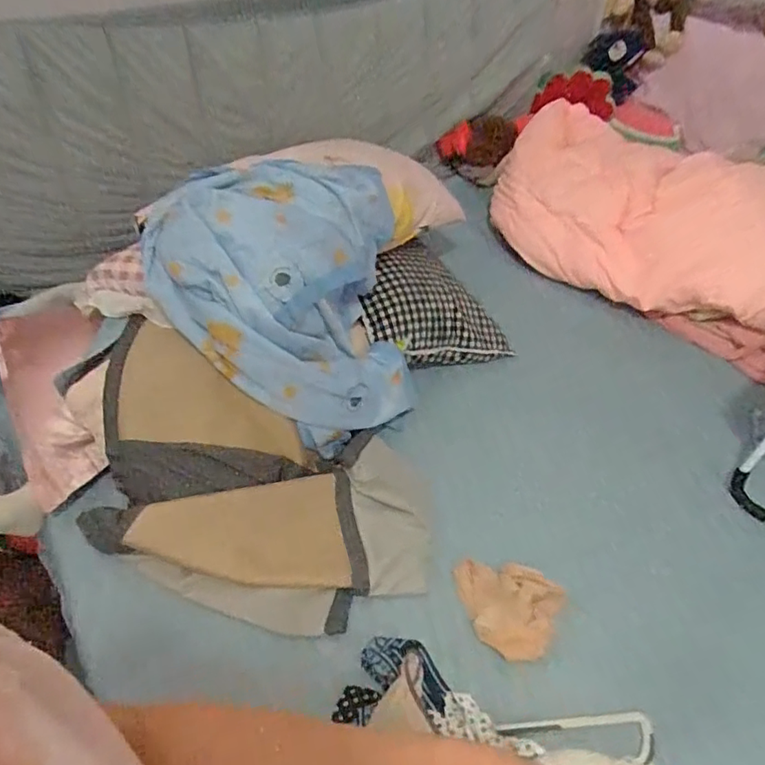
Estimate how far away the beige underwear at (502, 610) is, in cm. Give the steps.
Opposite edges: (457, 593), (565, 593)
Actual size ≈ 17.5 cm
Apparent size = 565 − 457 = 108 px
Focal length ≈ 550 px
Depth = focal length × actual size / apparent size = 550 × 17.5 / 108 = 89.1 cm
